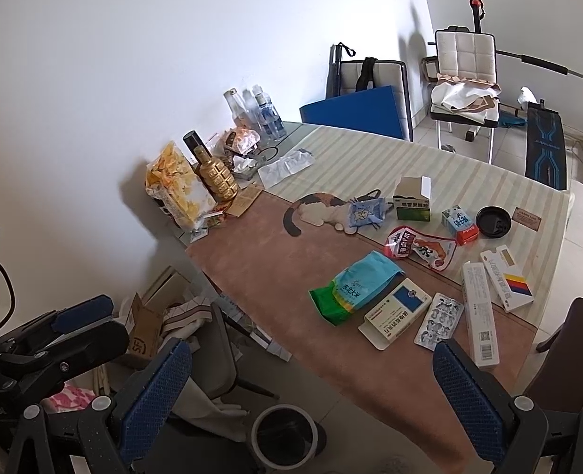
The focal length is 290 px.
Q: For this image, determine the depth of the blue-green rice bag at pixel (x=359, y=293).
a) 0.93 m
b) 0.55 m
A: b
Q: Calculate the distance from the round bin at pixel (x=285, y=430) to the blue-green rice bag at pixel (x=359, y=293).
a) 0.73 m
b) 0.16 m
c) 0.34 m
A: a
Q: Please tell me the depth of the black lid at pixel (x=493, y=219) as seen from the camera.
a) 0.34 m
b) 0.56 m
A: b
Q: What's the range from the camera to the spot at (x=340, y=404)?
a) 0.58 m
b) 3.65 m
c) 1.98 m
d) 1.07 m
A: d
